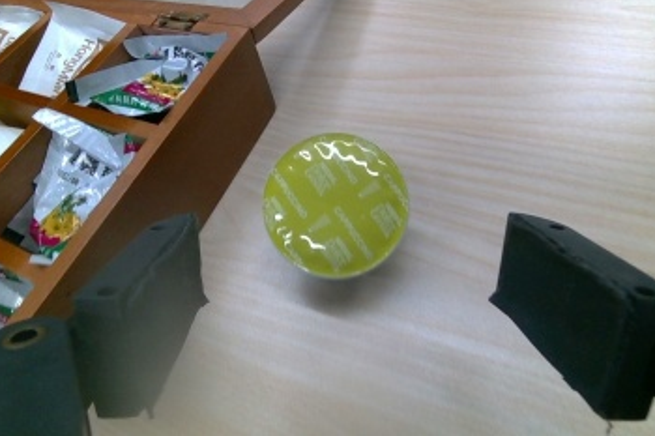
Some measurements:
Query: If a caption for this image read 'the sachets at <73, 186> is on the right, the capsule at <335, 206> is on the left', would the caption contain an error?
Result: yes
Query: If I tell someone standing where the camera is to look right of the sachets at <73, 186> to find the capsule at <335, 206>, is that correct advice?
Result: yes
